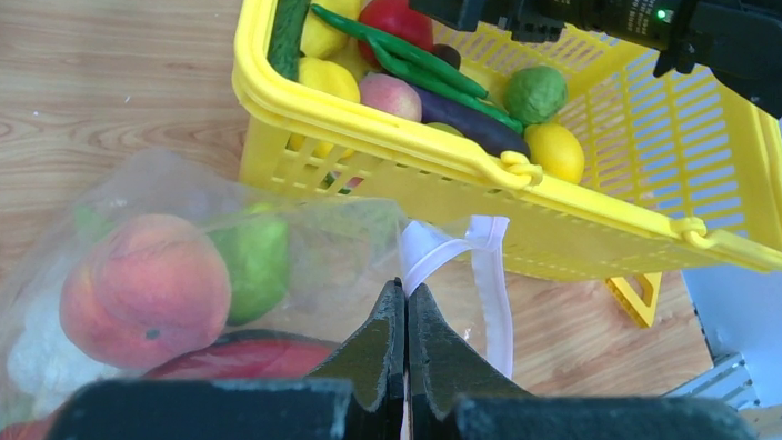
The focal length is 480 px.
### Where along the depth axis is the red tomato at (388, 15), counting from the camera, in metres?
0.466 metres.

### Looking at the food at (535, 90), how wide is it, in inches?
3.0 inches.

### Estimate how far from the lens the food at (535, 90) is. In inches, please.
22.0 inches.

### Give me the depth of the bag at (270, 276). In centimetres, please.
30.4 centimetres.

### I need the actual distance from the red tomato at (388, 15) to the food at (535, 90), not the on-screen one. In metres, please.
0.197 metres.

